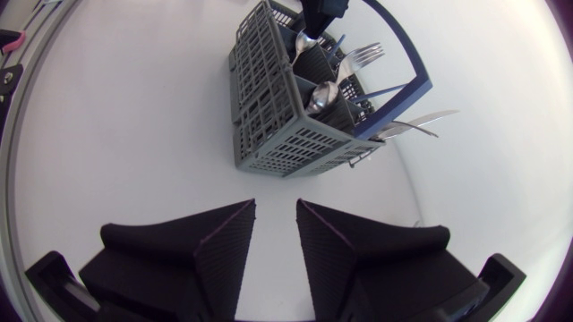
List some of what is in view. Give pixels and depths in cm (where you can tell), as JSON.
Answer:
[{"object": "spoon", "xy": [320, 94], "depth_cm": 20.2}, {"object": "fork", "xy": [359, 58], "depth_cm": 20.2}, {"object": "knife", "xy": [421, 120]}]

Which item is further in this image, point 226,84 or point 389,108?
point 226,84

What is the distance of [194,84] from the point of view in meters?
0.245

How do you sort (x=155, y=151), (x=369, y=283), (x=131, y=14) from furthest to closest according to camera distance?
(x=131, y=14), (x=155, y=151), (x=369, y=283)

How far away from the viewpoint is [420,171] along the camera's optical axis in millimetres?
574

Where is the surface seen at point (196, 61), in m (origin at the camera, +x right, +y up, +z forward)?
(-0.121, 0.133, 0.264)

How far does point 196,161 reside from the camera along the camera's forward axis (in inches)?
8.12

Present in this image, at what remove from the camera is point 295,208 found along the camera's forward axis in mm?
258

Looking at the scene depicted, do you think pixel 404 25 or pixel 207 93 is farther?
pixel 404 25

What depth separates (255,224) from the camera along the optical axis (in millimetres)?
215

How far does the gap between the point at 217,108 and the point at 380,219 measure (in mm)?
377

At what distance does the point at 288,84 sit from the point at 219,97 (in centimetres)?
13.2

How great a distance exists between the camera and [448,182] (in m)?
0.495

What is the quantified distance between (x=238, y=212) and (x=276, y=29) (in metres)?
0.189

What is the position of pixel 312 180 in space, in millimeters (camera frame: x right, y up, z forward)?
(50, -44, 300)

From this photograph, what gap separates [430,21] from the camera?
0.462 m

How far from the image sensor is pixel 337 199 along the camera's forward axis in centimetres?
31.7

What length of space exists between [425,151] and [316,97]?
582 mm
